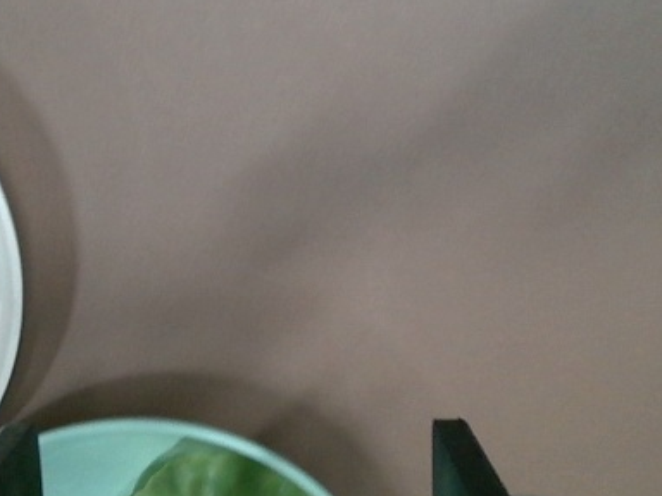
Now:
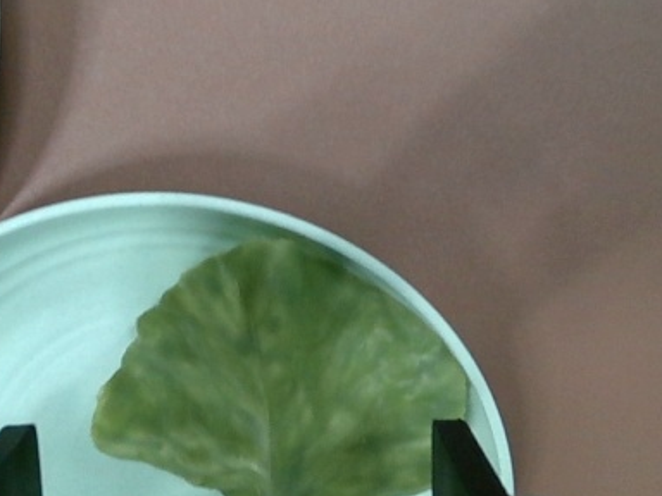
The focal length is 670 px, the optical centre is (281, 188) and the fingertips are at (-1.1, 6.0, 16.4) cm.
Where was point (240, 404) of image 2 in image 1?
out of view
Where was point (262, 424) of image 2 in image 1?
out of view
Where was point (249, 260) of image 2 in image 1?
[196, 467]
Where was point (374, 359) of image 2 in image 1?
out of view
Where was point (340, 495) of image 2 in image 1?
out of view
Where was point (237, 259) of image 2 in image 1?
[187, 466]
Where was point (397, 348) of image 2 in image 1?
out of view
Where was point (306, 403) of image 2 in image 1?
out of view
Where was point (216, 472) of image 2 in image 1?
out of view
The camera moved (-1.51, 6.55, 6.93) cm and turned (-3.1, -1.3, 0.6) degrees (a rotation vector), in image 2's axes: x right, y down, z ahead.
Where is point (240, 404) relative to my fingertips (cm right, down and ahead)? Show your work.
Match in image 1: out of view, so can't triangulate
Depth: about 16.9 cm
Right of the camera = (x - centre x) * depth / focal length = (240 - 281) * 16.9 / 670 = -1.0 cm
Down from the camera = (y - centre y) * depth / focal length = (404 - 188) * 16.9 / 670 = 5.4 cm
From the fingertips = (right, down, depth) - fingertips = (-1.0, 5.4, 16.9) - (-1.1, 6.0, 16.4) = (0.1, -0.6, 0.5) cm
Between the fingers? maybe
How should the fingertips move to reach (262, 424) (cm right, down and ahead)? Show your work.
Match in image 1: out of view, so can't triangulate
Depth: about 16.6 cm
Right of the camera = (x - centre x) * depth / focal length = (262 - 281) * 16.6 / 670 = -0.5 cm
Down from the camera = (y - centre y) * depth / focal length = (424 - 188) * 16.6 / 670 = 5.8 cm
From the fingertips = (right, down, depth) - fingertips = (-0.5, 5.8, 16.6) - (-1.1, 6.0, 16.4) = (0.6, -0.2, 0.2) cm
Between the fingers? yes
